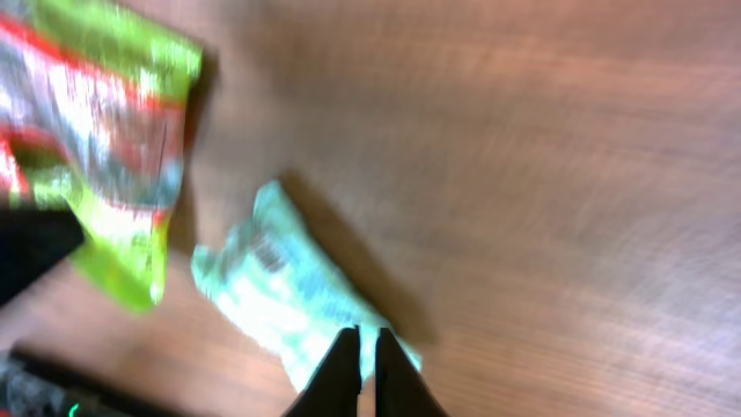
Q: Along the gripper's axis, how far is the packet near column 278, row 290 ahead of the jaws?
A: 91 millimetres more.
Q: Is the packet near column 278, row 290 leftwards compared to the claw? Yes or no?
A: Yes
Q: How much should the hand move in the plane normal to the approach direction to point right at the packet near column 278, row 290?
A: You'd move 47 millimetres left and 51 millimetres down.
